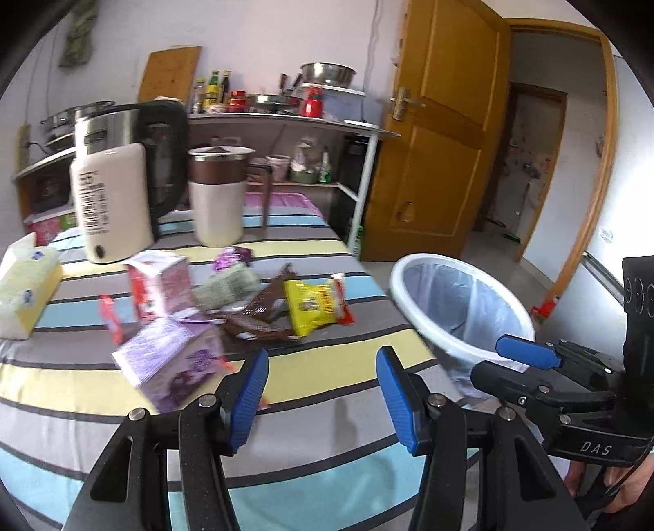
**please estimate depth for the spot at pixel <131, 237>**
Looking through the camera, the spot at pixel <131, 237> is about 27.8 centimeters away.

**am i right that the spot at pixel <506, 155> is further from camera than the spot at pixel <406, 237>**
Yes.

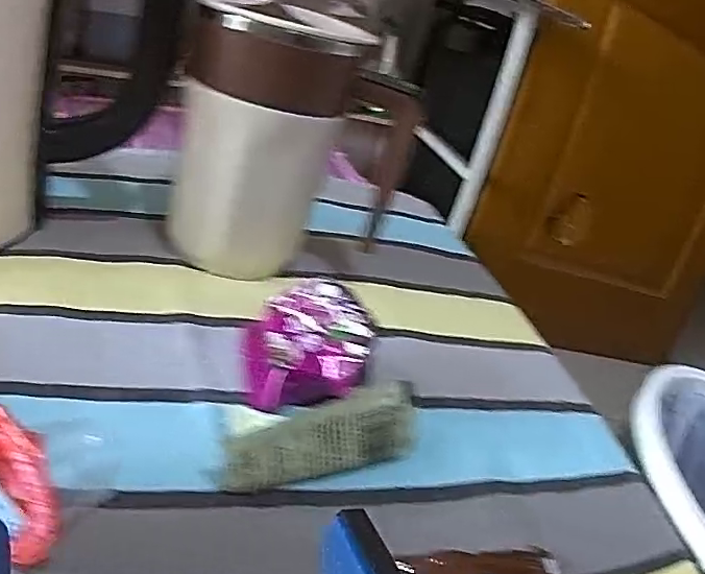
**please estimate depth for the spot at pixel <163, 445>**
Looking through the camera, the spot at pixel <163, 445> is about 21.8 centimeters away.

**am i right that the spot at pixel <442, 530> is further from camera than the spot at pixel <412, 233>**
No.

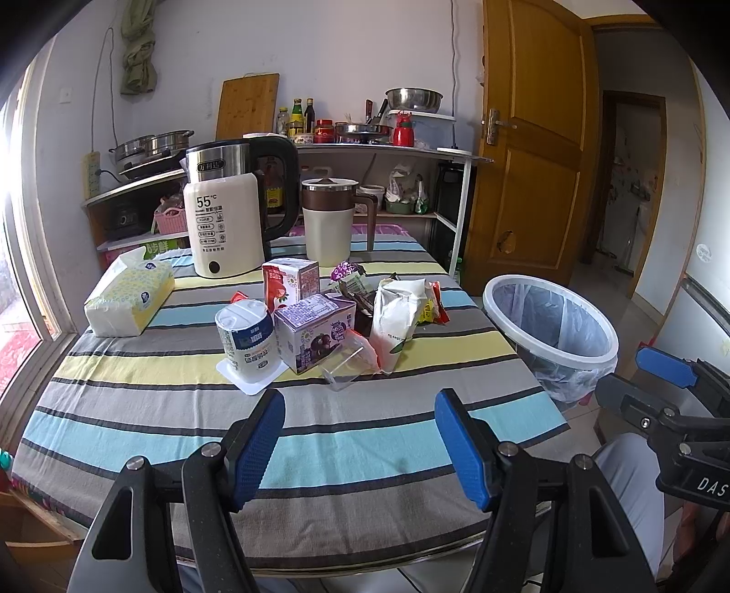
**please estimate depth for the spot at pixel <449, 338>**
Looking through the camera, the spot at pixel <449, 338> is about 30.5 centimeters away.

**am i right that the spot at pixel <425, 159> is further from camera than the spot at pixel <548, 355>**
Yes.

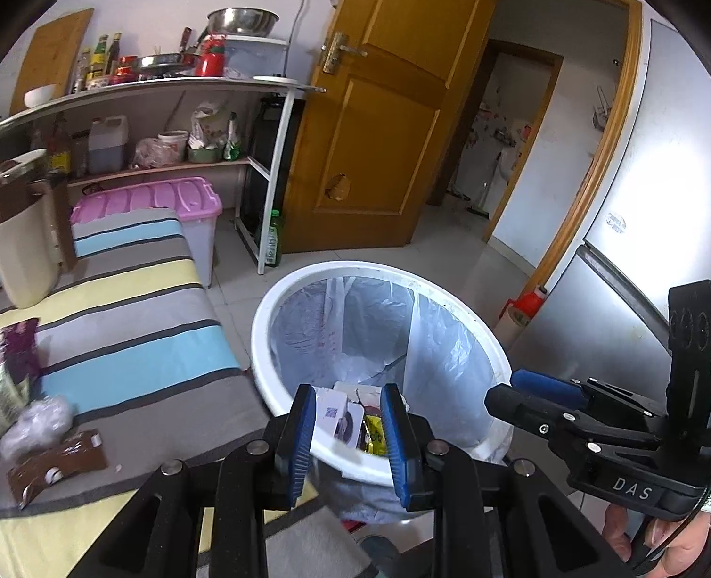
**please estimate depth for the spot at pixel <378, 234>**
Looking through the camera, the spot at pixel <378, 234> is about 152.2 centimeters away.

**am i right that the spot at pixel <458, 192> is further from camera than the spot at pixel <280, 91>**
Yes.

